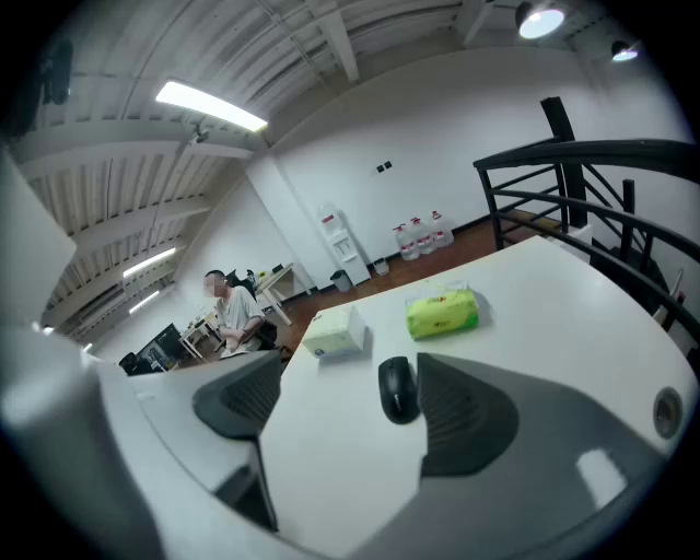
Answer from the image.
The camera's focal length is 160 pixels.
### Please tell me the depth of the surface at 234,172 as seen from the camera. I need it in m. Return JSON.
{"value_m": 2.48}

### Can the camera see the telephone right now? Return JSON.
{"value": false}

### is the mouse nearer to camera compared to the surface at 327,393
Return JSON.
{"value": true}

